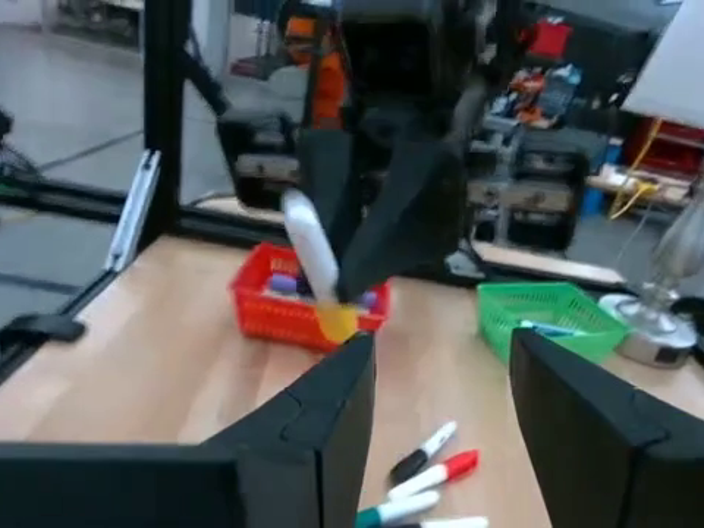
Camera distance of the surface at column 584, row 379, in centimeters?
Roughly 7.5cm
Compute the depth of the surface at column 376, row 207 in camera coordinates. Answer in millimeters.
Roughly 194mm
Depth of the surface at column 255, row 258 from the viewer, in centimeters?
Roughly 51.5cm
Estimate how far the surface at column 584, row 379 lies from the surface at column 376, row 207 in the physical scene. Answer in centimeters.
Roughly 13.0cm
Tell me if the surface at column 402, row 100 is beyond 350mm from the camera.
No
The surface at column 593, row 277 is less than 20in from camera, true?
No
